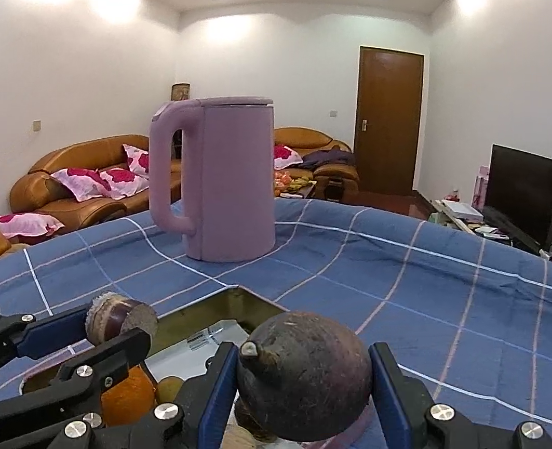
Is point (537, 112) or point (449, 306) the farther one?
point (537, 112)

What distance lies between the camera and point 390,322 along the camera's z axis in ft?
0.945

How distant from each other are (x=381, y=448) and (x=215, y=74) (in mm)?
4693

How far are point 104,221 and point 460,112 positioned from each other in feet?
10.574

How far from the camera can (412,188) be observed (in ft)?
13.718

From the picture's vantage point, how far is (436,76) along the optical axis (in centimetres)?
331.2

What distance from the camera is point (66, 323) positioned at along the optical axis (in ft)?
0.438

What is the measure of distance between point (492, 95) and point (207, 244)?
2.594 meters

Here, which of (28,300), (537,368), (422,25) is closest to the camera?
(537,368)

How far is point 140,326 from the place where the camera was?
5.86 inches

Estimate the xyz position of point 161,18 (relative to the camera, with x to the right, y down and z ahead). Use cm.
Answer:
(-162.6, -291.5, 358.8)

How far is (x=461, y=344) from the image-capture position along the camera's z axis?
0.811 ft

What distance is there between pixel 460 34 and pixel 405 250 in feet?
11.084

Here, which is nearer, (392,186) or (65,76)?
(65,76)

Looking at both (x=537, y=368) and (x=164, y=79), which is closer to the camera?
(x=537, y=368)

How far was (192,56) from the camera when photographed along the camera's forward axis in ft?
13.501

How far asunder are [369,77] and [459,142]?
171.2 centimetres

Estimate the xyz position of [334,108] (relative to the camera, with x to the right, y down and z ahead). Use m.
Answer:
(0.752, -1.568, 4.031)

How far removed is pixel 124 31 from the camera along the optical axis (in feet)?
9.666

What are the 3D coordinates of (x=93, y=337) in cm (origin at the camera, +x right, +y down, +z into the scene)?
(-9.5, 5.4, 13.7)

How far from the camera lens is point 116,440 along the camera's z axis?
0.201 feet

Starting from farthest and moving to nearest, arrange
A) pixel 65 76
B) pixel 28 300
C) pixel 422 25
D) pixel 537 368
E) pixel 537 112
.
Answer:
pixel 422 25, pixel 65 76, pixel 537 112, pixel 28 300, pixel 537 368

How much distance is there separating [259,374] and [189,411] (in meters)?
0.024
